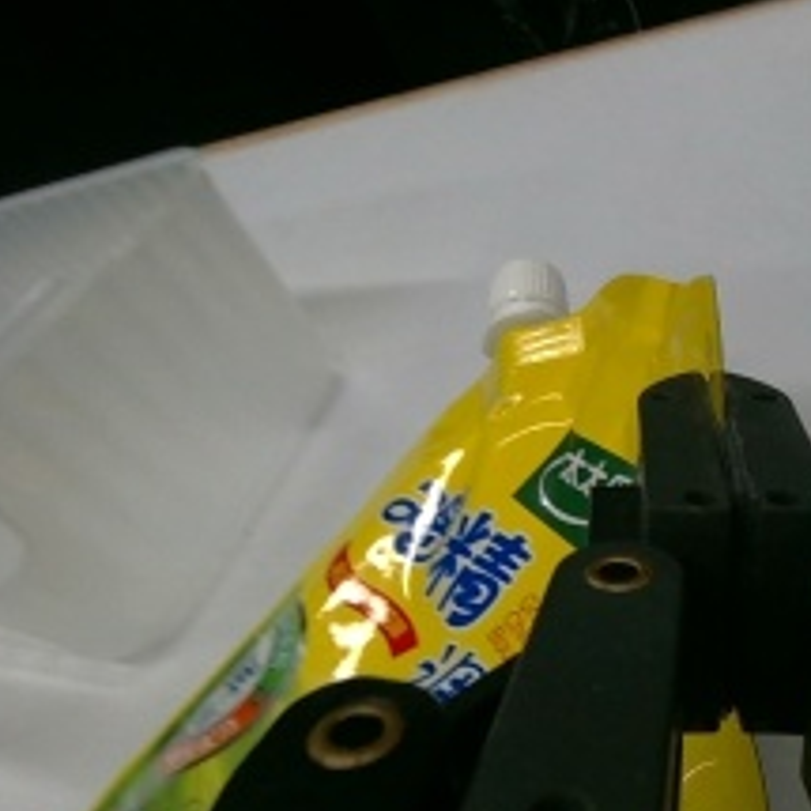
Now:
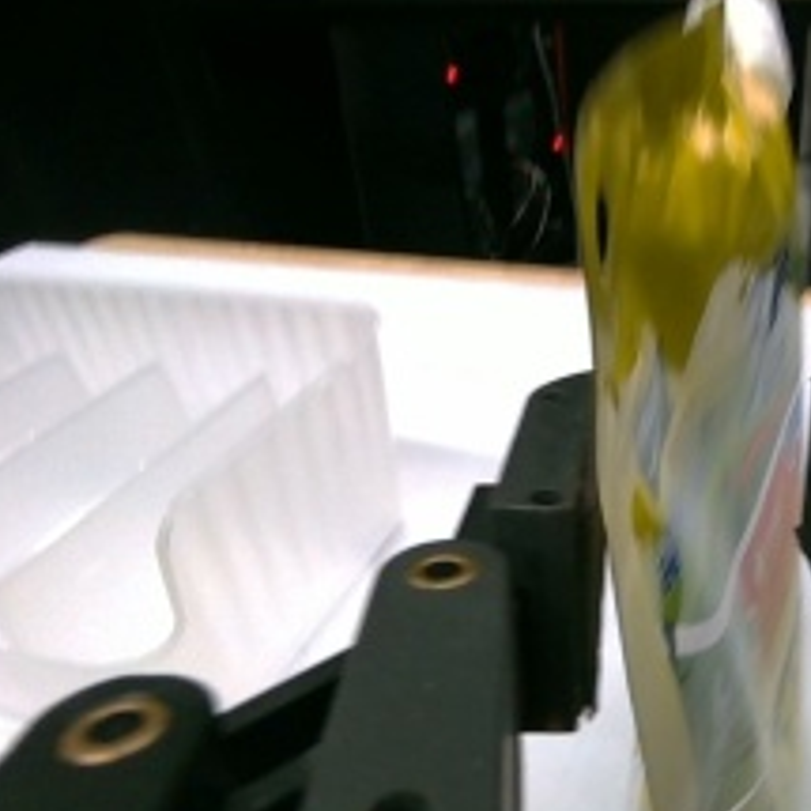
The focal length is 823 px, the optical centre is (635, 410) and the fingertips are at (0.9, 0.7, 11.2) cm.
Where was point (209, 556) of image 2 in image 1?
[35, 463]
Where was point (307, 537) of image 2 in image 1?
[184, 416]
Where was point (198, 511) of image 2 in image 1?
out of view
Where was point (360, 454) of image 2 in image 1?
[237, 320]
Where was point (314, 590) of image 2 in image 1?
[225, 468]
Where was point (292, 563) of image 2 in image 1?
[173, 447]
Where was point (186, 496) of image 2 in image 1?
out of view
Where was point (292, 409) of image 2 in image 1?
[95, 290]
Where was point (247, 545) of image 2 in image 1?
[90, 440]
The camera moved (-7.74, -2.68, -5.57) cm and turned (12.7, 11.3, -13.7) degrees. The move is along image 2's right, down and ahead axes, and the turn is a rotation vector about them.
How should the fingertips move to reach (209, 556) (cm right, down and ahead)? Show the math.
Match in image 1: (35, 463)
Lens distortion: small
Corrected for the turn = (35, 463) rotated by (-12.7, -11.3, 13.7) degrees = (-295, 478)
Shift in x = -295 − 209 = -504 px
Pixels from centre = -295 − 635 = -930 px
Depth = (focal length × move right − pixels from centre × move ahead) / shift = (823 × (-7.74) − (-930) × (-5.57)) / (-504) = (-6370.02 − 5180.1) / (-504) = -11550.12 / (-504) = 22.9 cm
Right of the camera = (x − centre x) × depth / focal length = (209 − 635) × 22.9 / 823 = -11.9 cm
Down from the camera = (y − centre y) × depth / focal length = (556 − 410) × 22.9 / 823 = 4.1 cm
From the fingertips = (right, down, depth) − fingertips = (-11.9, 4.1, 22.9) − (0.9, 0.7, 11.2) = (-12.8, 3.4, 11.7) cm
Would closing now pinch that exact spot? no
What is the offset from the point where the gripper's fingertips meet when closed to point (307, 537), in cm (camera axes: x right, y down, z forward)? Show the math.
Match in image 1: (184, 416)
Lens distortion: small
Corrected for the turn = (184, 416) rotated by (-12.7, -11.3, 13.7) degrees = (-72, 467)
Shift in x = -72 − 307 = -379 px
Pixels from centre = -72 − 635 = -707 px
Depth = (focal length × move right − pixels from centre × move ahead) / shift = (823 × (-7.74) − (-707) × (-5.57)) / (-379) = (-6370.02 − 3937.99) / (-379) = -10308.01 / (-379) = 27.2 cm
Right of the camera = (x − centre x) × depth / focal length = (307 − 635) × 27.2 / 823 = -10.8 cm
Down from the camera = (y − centre y) × depth / focal length = (537 − 410) × 27.2 / 823 = 4.2 cm
From the fingertips = (right, down, depth) − fingertips = (-10.8, 4.2, 27.2) − (0.9, 0.7, 11.2) = (-11.7, 3.5, 16.0) cm
Would closing now pinch that exact spot? no
